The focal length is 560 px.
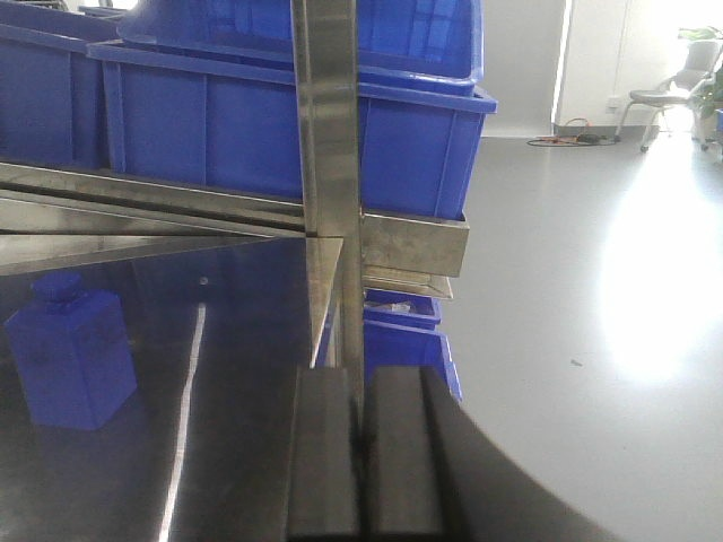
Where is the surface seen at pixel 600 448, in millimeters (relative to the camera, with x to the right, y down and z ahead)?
(559, 461, 1305)

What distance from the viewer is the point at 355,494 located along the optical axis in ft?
0.27

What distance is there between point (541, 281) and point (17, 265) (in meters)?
1.91

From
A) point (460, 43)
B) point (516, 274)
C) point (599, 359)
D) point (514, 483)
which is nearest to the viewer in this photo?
point (514, 483)

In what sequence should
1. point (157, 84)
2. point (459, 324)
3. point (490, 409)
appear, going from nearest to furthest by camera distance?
point (157, 84) → point (490, 409) → point (459, 324)

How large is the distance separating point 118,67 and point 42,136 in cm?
17.5

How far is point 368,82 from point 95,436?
44.8 cm

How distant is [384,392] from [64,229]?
0.65 meters

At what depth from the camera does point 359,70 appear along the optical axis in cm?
62.4

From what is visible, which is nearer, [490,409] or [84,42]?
[84,42]

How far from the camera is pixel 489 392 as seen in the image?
4.963 feet

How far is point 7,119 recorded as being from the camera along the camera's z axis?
0.72 meters

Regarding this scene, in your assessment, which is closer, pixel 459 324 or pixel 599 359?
pixel 599 359

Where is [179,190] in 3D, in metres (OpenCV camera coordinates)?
(-0.216, -0.073, 0.665)

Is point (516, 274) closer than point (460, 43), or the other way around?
point (460, 43)

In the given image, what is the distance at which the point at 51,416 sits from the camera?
32.7 centimetres

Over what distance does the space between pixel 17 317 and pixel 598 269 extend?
2257mm

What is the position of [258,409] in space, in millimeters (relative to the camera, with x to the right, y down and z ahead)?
(-63, 97, 341)

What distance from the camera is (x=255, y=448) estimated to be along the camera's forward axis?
0.31 metres

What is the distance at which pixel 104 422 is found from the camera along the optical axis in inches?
13.04

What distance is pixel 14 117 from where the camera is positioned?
2.360ft

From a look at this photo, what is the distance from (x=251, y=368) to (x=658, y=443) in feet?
4.18

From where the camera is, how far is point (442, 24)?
0.89m
